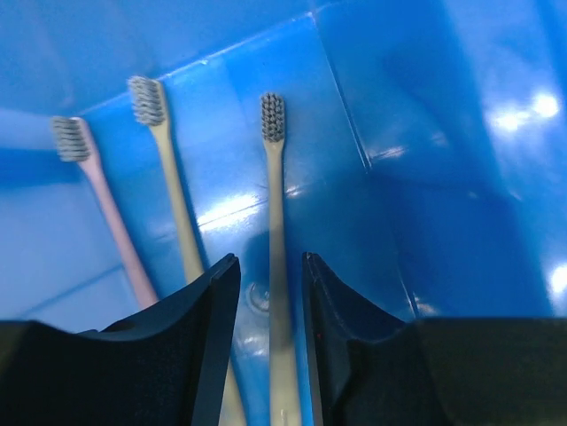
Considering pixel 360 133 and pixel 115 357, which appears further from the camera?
pixel 360 133

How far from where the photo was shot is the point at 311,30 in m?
0.142

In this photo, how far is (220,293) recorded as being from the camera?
0.353 feet

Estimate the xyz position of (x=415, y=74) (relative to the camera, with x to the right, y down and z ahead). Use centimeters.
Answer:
(5.2, -5.8, 14.0)

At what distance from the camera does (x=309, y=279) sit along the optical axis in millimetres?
120

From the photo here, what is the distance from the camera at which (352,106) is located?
0.474 feet

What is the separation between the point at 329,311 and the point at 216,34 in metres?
0.111

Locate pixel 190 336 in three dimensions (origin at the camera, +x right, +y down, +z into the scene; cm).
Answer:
(-2.1, 2.6, 7.6)

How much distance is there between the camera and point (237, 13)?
0.124 meters

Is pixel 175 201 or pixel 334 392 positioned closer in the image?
pixel 334 392

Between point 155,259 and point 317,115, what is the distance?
0.325 feet

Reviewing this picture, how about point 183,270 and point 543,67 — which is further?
point 183,270

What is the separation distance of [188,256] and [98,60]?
0.083m

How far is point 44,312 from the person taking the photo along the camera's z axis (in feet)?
0.400

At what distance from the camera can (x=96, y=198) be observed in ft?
0.525

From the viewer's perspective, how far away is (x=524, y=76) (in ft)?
0.417

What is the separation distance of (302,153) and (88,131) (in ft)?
0.317
